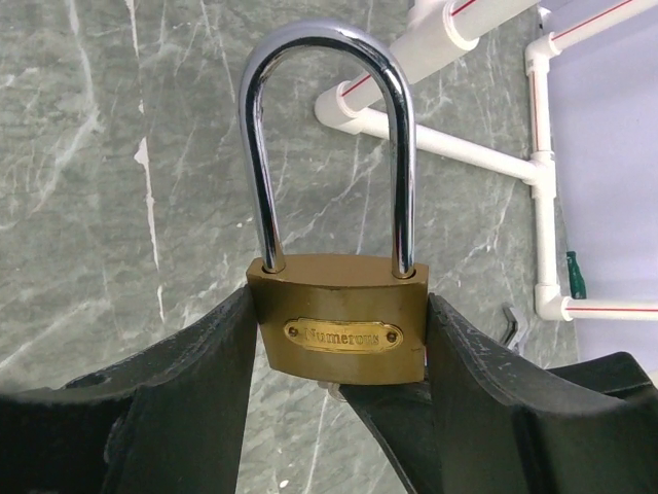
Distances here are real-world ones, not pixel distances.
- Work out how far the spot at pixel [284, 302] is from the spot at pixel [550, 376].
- Roughly 3.2 in in a straight line.
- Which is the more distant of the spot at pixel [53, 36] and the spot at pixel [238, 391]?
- The spot at pixel [53, 36] is farther.
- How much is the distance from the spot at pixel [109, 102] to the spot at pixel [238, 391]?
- It comes to 11.9 in.
